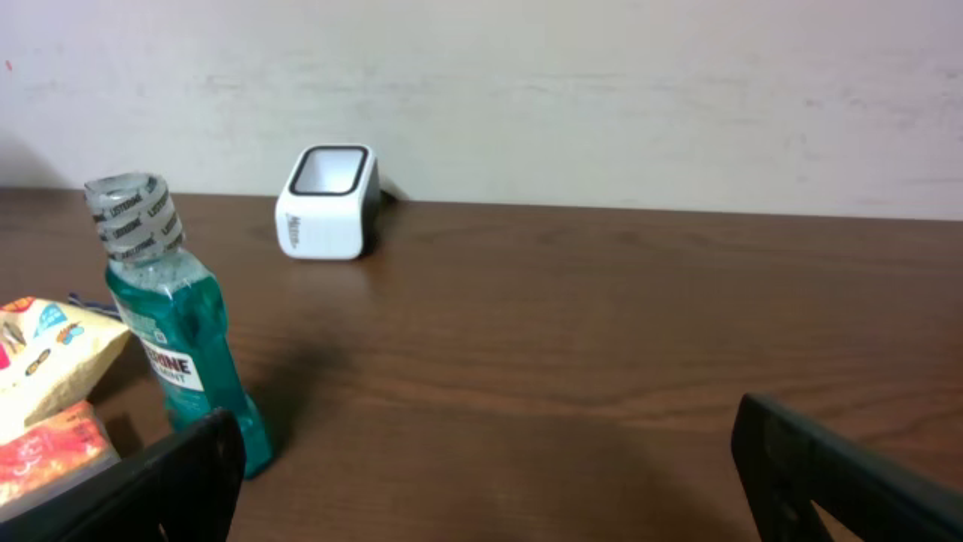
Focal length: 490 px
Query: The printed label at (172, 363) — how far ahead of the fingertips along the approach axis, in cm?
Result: The printed label at (172, 363): 12.6 cm.
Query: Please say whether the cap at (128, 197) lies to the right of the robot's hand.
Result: nope
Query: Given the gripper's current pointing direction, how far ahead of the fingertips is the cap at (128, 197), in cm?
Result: That'd be 13.4 cm.
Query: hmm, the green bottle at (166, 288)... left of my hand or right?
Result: Easy: left.
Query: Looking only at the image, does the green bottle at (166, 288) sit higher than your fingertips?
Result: Yep.
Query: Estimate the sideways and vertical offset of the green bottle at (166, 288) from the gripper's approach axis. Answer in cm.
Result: It's 14.4 cm left and 3.0 cm down in the gripper's frame.
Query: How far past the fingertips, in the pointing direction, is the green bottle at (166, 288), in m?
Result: Estimated 0.127 m.
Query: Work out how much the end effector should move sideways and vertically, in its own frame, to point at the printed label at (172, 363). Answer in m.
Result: Go 0.152 m left and 0.071 m down.
